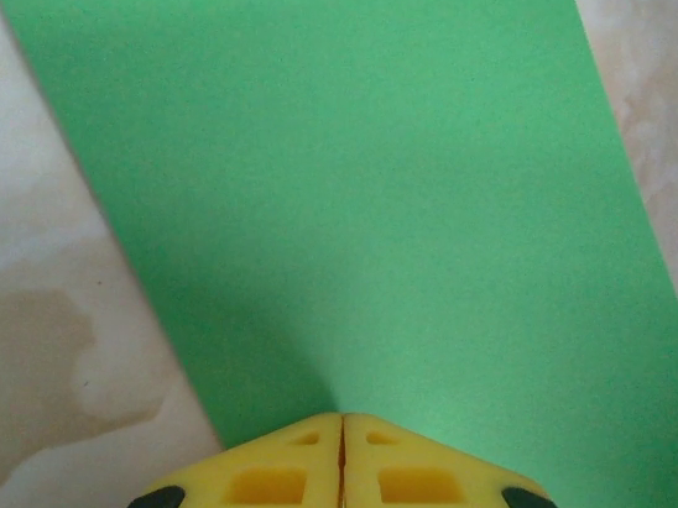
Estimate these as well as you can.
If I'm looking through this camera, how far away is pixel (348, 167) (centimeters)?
8.8 cm.
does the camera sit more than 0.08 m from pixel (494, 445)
Yes.
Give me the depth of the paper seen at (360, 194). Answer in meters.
0.090 m.
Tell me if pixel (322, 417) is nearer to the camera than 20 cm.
Yes.
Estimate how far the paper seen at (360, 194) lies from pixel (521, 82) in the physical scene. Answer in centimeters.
4.9 cm.
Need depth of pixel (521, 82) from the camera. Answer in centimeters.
10.8 cm.
